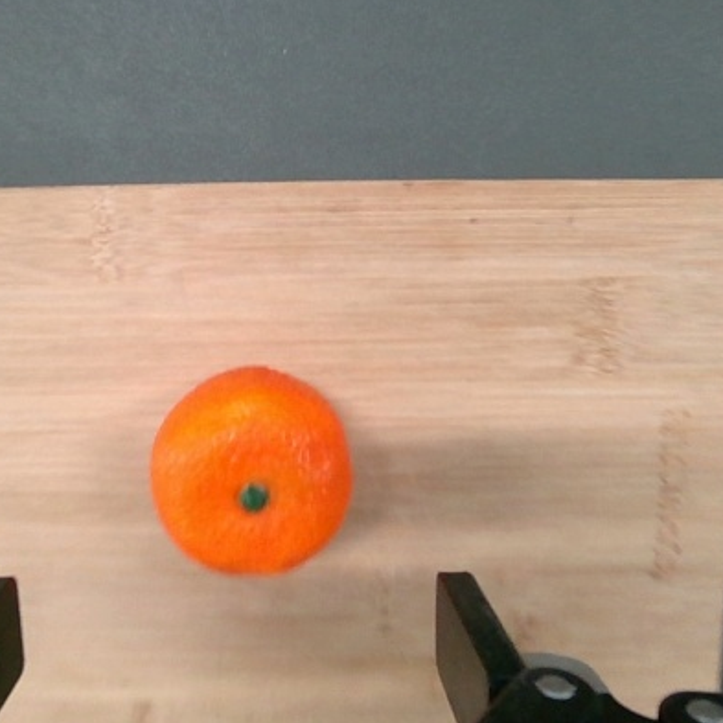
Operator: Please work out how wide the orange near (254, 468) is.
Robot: Approximately 0.065 m.
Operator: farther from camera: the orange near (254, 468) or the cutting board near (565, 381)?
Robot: The cutting board.
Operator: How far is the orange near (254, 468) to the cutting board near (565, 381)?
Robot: Approximately 0.126 m.
